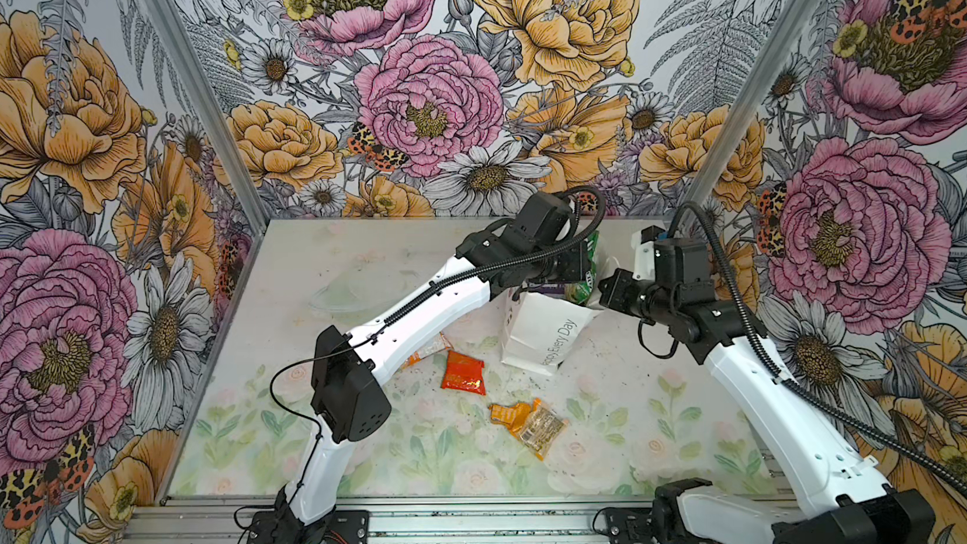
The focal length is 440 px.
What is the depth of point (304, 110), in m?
1.01
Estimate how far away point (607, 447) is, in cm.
85.1
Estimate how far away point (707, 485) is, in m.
0.67
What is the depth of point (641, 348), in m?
0.67
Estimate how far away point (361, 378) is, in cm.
47.8
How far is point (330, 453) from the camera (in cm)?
55.9
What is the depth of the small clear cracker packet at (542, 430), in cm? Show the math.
Opposite edges: (530, 448), (553, 411)
Actual size ≈ 8.3 cm
Size in the image = √((553 - 530)² + (448 - 411)²) = 44 px
Depth = focal length × actual size / size in the image = 440 × 8.3 / 44 = 83.0 cm
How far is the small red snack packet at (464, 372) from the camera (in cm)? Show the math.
Opposite edges: (442, 369), (485, 375)
Actual size ≈ 9.2 cm
Size in the image = √((485 - 442)² + (375 - 369)²) = 43 px
Depth = focal length × actual size / size in the image = 440 × 9.2 / 43 = 94.1 cm
